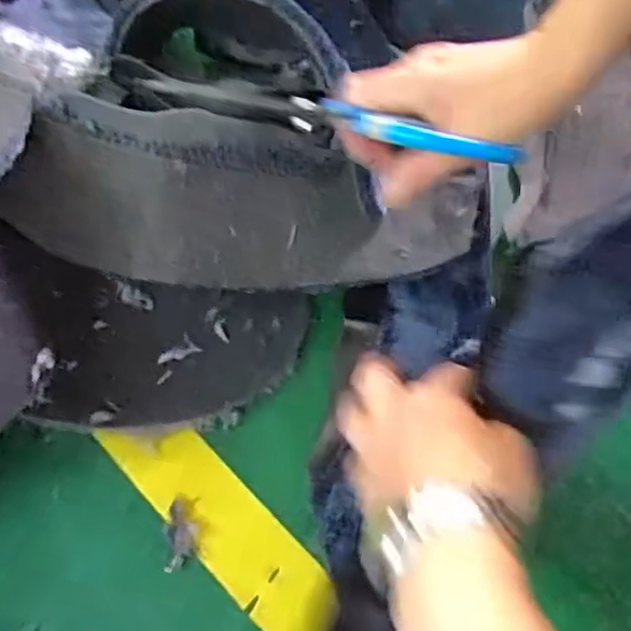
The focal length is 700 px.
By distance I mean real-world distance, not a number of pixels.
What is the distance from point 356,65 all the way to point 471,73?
0.818ft

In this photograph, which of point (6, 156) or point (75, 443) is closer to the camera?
point (6, 156)

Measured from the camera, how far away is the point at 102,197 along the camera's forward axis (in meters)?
0.426

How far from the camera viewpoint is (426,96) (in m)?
0.357

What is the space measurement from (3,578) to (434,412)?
0.988 ft

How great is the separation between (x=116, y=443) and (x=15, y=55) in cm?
24.2

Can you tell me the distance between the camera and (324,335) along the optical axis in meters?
0.462

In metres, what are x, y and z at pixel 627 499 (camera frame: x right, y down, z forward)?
(0.195, 0.115, 0.426)

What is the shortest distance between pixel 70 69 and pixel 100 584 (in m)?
0.322

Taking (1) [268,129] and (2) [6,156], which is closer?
(2) [6,156]

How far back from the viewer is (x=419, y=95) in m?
0.358

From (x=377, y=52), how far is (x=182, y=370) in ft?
1.007

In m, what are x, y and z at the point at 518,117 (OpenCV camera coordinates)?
(0.102, -0.099, 0.351)

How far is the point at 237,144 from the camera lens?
433mm

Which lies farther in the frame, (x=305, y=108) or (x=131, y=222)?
(x=131, y=222)

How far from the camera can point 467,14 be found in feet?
1.838

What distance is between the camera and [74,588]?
44.4 cm

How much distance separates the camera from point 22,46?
44.4 centimetres

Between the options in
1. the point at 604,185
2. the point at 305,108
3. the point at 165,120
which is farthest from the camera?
the point at 604,185

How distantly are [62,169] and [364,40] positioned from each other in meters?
0.273

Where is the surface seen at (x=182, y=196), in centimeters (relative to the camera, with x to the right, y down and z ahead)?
(-7.8, -7.0, 42.1)

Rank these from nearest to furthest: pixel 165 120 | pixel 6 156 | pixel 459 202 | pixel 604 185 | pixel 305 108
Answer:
pixel 305 108, pixel 6 156, pixel 165 120, pixel 459 202, pixel 604 185

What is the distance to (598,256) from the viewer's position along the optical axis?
1.624 ft
